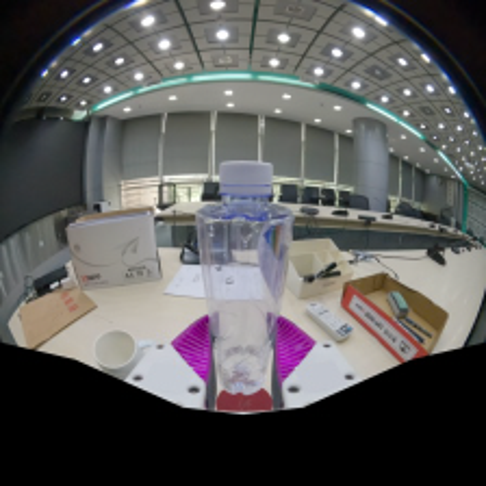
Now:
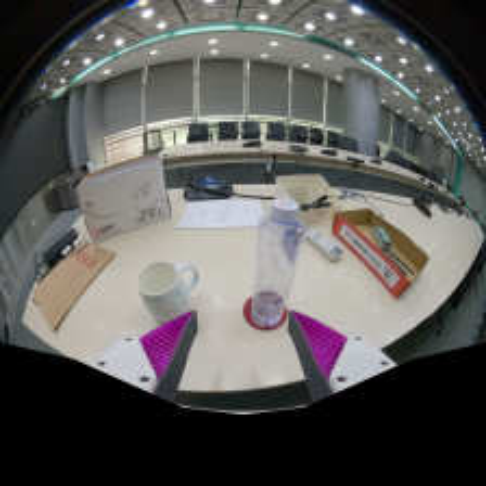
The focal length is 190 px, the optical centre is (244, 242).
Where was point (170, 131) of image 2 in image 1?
[185, 187]
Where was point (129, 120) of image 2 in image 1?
[146, 168]
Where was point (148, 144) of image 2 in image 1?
[163, 197]
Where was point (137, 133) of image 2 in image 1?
[153, 183]
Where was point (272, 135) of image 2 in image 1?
[285, 197]
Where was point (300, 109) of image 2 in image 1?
[312, 169]
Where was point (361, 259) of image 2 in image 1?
[374, 335]
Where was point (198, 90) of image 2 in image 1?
[214, 146]
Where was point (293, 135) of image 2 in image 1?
[306, 197]
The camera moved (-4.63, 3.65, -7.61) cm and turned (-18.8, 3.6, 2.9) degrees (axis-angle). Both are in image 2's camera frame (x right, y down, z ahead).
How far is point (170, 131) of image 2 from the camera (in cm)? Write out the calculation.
In image 1: (185, 187)
Lens distortion: too large to triangulate
Depth ≈ 409.0 cm
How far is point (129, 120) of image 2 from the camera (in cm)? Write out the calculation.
In image 1: (146, 168)
Lens distortion: too large to triangulate
Depth ≈ 343.6 cm
